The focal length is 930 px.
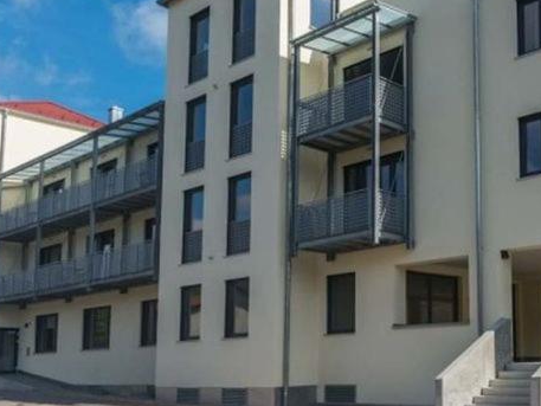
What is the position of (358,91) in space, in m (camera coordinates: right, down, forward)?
(2.04, -2.59, 21.44)

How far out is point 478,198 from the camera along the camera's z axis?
19.4 metres

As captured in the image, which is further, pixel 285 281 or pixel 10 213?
pixel 10 213

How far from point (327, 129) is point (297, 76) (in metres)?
2.18

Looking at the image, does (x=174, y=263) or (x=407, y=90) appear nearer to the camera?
(x=407, y=90)

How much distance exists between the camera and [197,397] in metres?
25.0

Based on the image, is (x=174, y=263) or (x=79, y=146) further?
(x=79, y=146)

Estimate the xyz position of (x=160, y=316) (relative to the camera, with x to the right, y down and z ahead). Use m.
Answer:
(-3.14, 3.24, 26.93)

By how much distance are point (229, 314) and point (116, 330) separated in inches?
325

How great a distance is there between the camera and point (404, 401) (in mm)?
20655

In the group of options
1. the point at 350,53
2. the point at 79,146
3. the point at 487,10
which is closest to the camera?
the point at 487,10

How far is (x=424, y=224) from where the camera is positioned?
68.3 ft

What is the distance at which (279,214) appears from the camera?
75.4ft

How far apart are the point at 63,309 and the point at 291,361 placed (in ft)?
49.7

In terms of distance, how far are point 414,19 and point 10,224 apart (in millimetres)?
21769

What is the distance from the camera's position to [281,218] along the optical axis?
75.4 ft

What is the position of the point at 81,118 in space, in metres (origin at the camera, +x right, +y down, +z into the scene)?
(-8.96, -4.00, 44.24)

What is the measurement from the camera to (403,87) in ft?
71.1

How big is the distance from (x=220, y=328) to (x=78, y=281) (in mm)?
9244

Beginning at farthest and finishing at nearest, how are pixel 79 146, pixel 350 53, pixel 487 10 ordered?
1. pixel 79 146
2. pixel 350 53
3. pixel 487 10

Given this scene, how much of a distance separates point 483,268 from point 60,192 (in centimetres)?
1932

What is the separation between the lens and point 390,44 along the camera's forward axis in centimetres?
2259

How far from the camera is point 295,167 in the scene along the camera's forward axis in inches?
899
